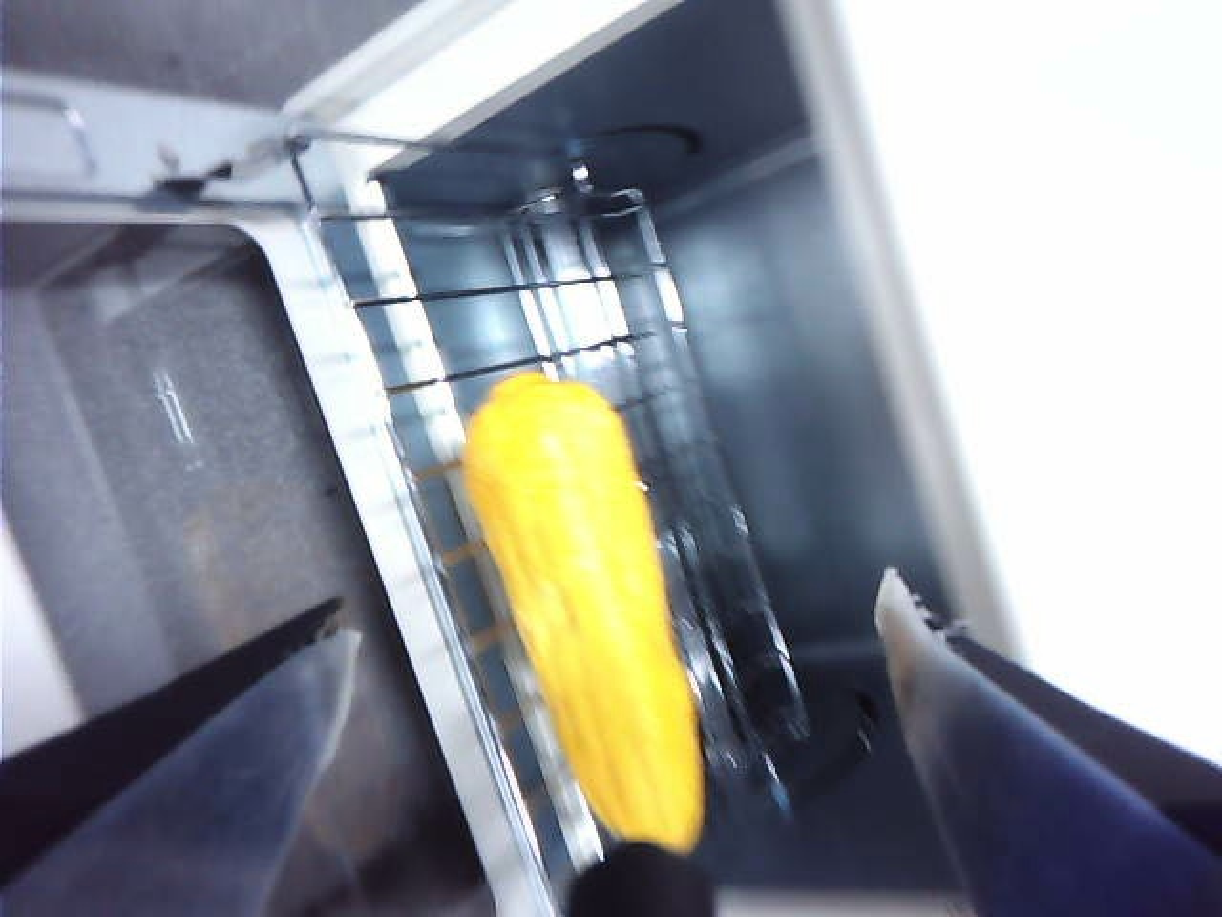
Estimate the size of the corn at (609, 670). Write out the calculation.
Physical size: about 13.0 cm
Edge pixels: (521, 377), (662, 845)
Size in the image = sqrt((662 - 521)^2 + (845 - 377)^2) = 489 px
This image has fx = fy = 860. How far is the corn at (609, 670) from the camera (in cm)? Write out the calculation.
Depth = focal length * physical size / size in the image = 860 * 13.0 / 489 = 22.9 cm
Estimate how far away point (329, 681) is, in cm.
8.8
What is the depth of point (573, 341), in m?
0.373
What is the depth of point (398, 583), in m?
0.277
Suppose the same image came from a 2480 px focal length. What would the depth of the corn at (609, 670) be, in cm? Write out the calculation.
Depth = focal length * physical size / size in the image = 2480 * 13.0 / 489 = 65.9 cm
